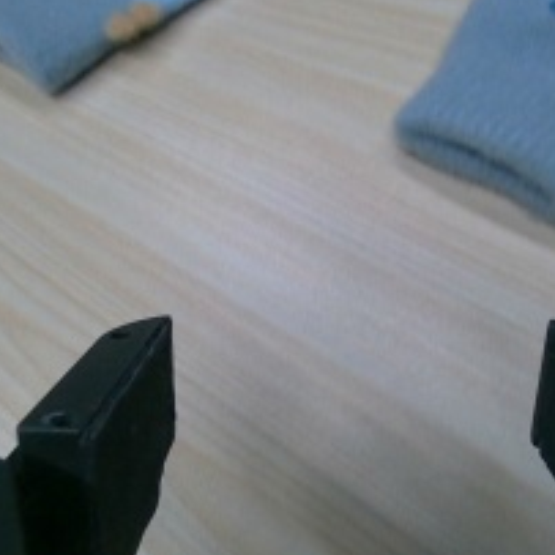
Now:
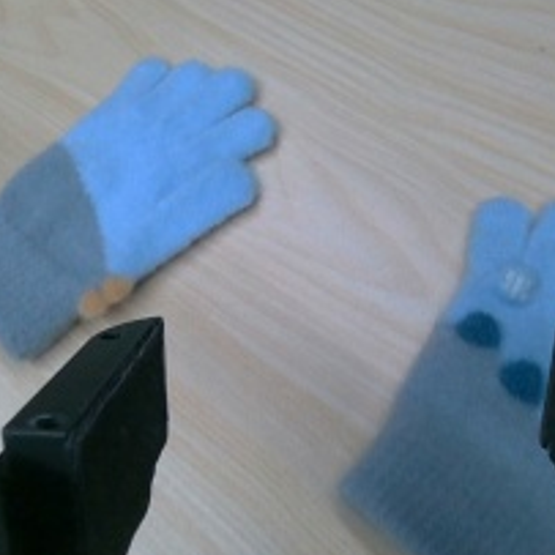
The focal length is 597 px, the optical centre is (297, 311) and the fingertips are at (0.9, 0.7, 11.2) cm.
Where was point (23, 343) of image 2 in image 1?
[49, 59]
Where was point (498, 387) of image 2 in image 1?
[550, 15]
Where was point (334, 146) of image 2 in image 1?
out of view
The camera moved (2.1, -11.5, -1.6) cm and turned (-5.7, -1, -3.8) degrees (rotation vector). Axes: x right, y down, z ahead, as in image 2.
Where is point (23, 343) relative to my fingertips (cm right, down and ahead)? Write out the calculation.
Match in image 1: (49, 59)
Lens distortion: small
Without the rotation = (49, 59) rotated by (5.7, 1, 3.8) degrees = (69, -29)
Parallax in y = -29 - 343 = -372 px
Pixels from centre = -29 - 311 = -340 px
Depth = (focal length * move down - pixels from centre * move ahead) / parallax = (597 * (-11.5) - (-340) * (-1.6)) / (-372) = (-6865.5 - 544) / (-372) = -7409.5 / (-372) = 19.9 cm
Right of the camera = (x - centre x) * depth / focal length = (23 - 297) * 19.9 / 597 = -9.1 cm
Down from the camera = (y - centre y) * depth / focal length = (343 - 311) * 19.9 / 597 = 1.1 cm
Offset = (right, down, depth) - fingertips = (-9.1, 1.1, 19.9) - (0.9, 0.7, 11.2) = (-10.0, 0.4, 8.7) cm
If I closed now, would that point be between the fingertips? no
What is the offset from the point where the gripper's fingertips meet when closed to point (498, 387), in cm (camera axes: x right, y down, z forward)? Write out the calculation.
Match in image 1: (550, 15)
Lens distortion: small
Without the rotation = (550, 15) rotated by (5.7, 1, 3.8) degrees = (599, -46)
Parallax in y = -46 - 387 = -433 px
Pixels from centre = -46 - 311 = -357 px
Depth = (focal length * move down - pixels from centre * move ahead) / parallax = (597 * (-11.5) - (-357) * (-1.6)) / (-433) = (-6865.5 - 571.2) / (-433) = -7436.7 / (-433) = 17.2 cm
Right of the camera = (x - centre x) * depth / focal length = (498 - 297) * 17.2 / 597 = 5.8 cm
Down from the camera = (y - centre y) * depth / focal length = (387 - 311) * 17.2 / 597 = 2.2 cm
Offset = (right, down, depth) - fingertips = (5.8, 2.2, 17.2) - (0.9, 0.7, 11.2) = (4.9, 1.5, 6.0) cm
If I closed now, would that point be between the fingertips? no
